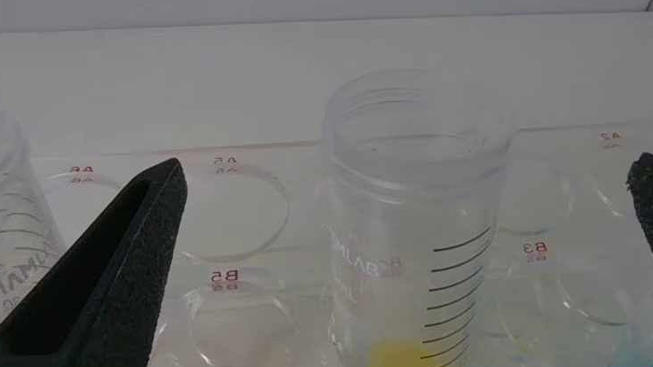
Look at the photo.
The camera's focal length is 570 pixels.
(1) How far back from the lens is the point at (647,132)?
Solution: Close to 26.5 cm.
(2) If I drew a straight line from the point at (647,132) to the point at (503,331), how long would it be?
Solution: Straight line: 13.8 cm.
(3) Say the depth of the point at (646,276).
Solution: About 21.1 cm.
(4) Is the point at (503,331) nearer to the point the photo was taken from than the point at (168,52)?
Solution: Yep
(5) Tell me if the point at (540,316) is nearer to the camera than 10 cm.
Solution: Nope
